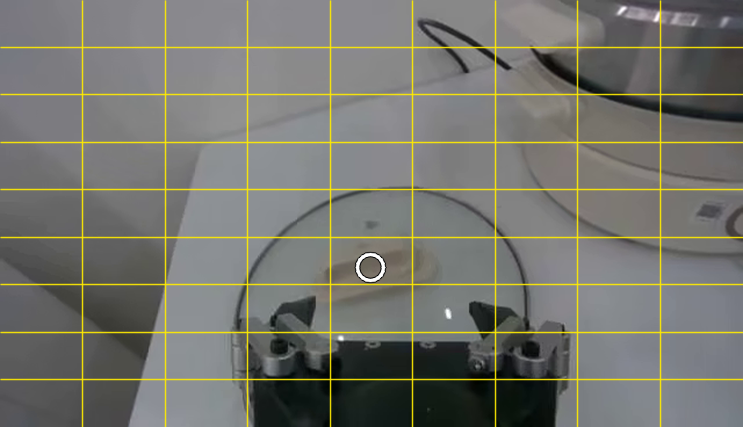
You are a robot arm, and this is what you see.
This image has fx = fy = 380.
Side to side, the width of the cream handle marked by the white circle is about 4.5 centimetres.
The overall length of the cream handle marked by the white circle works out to 10.8 centimetres.
